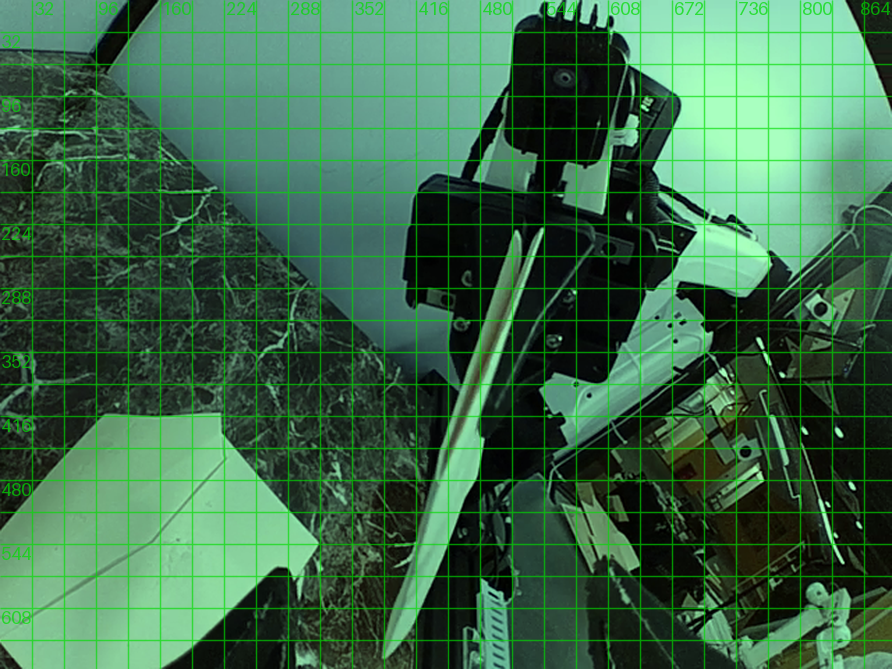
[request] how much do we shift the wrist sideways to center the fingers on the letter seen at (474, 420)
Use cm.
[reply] The off-center distance of the letter seen at (474, 420) from the gripper centerline is 0.9 cm to the right.
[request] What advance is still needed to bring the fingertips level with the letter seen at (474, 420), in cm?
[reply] The remaining forward travel before the fingers are even with the letter seen at (474, 420) is 4.8 cm.
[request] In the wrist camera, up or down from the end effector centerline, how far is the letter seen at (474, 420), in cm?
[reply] In the wrist camera image, the vertical offset of the letter seen at (474, 420) from the gripper's pointing line is 1.3 cm up.
